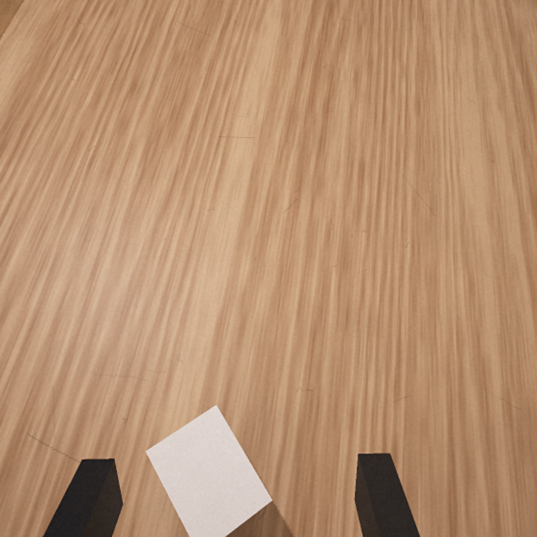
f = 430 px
The left-right offset of the block at pixel (208, 477) with respect to the end effector is 0.018 m to the left.
The gap from the gripper tips to the surface at (536, 135) is around 0.400 m.
For the fingertips to be even with the surface at (369, 158), the arm must advance 0.262 m.
